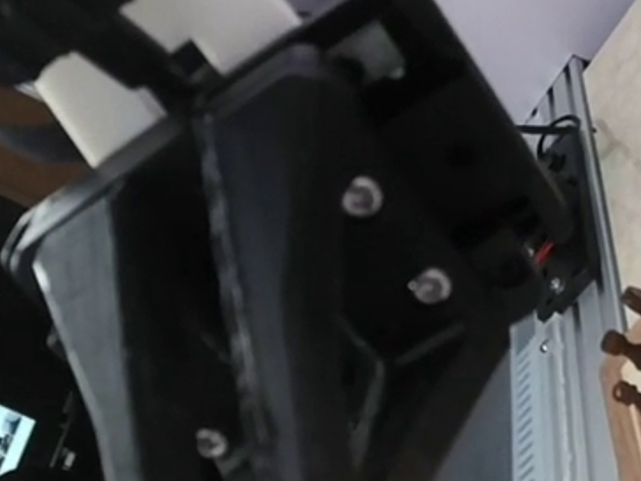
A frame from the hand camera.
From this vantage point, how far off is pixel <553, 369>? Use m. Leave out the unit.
0.626
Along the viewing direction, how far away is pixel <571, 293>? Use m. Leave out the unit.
0.642
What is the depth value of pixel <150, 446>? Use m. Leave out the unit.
0.120
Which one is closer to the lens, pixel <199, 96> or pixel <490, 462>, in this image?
pixel <199, 96>
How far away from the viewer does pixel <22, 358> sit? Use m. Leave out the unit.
3.513
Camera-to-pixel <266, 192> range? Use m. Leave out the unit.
0.128
